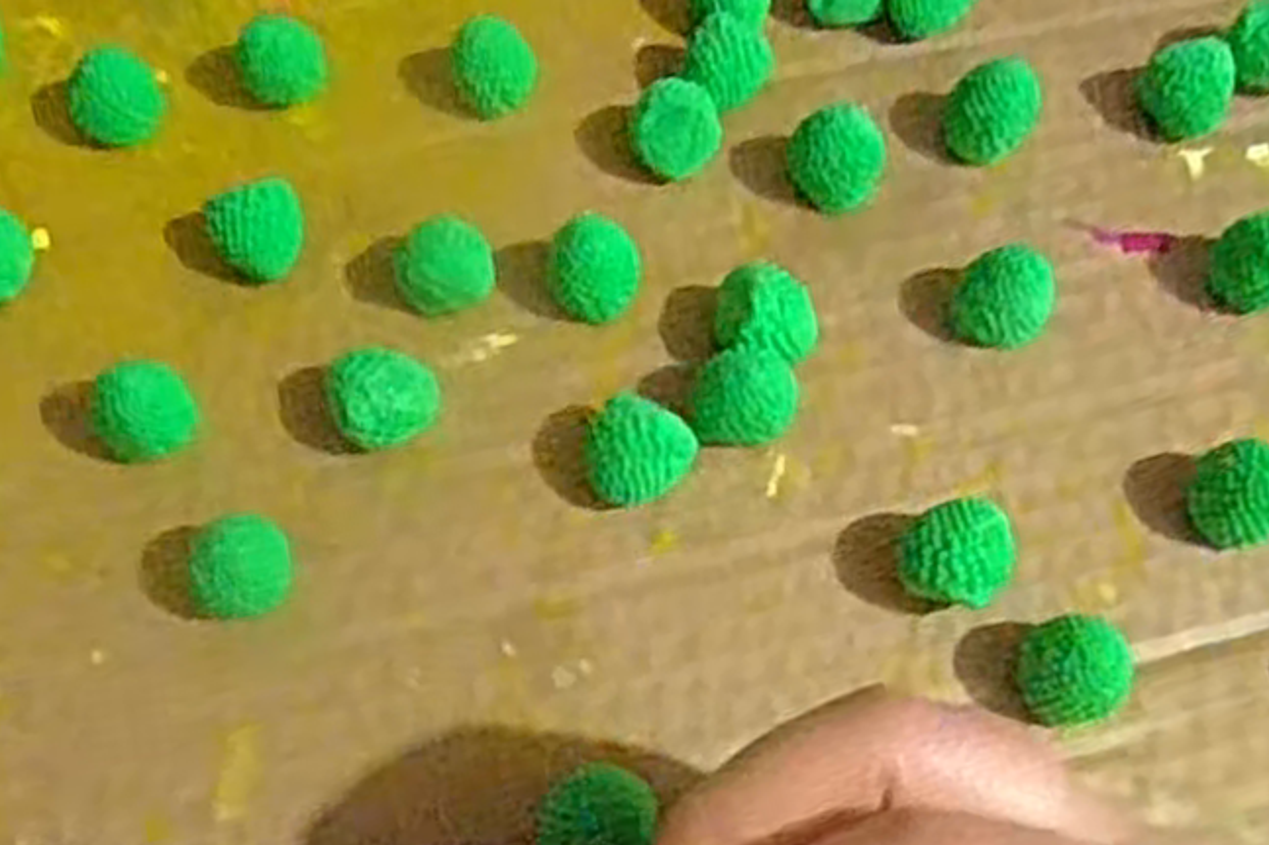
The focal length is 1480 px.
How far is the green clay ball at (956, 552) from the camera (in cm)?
27.3
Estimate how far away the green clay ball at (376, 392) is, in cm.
28.5
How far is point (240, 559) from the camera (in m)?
0.261
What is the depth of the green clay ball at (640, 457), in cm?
28.1
